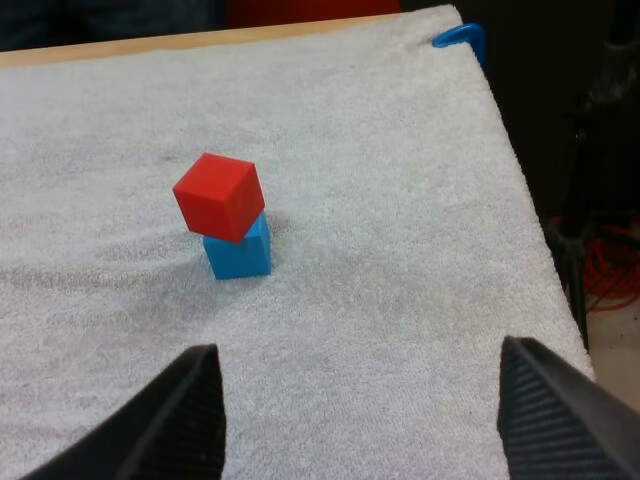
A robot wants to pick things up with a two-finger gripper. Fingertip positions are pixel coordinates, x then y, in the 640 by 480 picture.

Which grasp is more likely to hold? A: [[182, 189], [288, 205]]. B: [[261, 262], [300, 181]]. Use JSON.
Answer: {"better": "A", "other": "misses"}

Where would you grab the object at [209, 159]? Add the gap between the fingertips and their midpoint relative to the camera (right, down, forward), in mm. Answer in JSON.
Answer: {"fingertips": [[168, 229], [281, 200]], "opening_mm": 77, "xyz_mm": [-68, -23, 411]}

